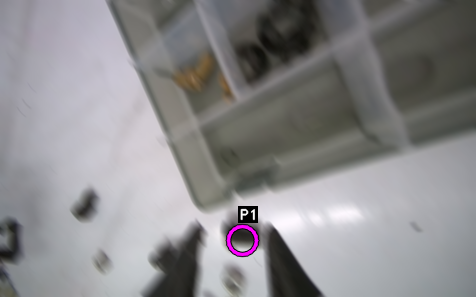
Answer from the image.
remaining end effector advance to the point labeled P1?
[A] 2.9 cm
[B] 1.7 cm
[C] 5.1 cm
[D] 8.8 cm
C
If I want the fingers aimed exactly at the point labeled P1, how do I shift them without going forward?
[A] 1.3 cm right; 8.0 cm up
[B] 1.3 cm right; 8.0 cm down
B
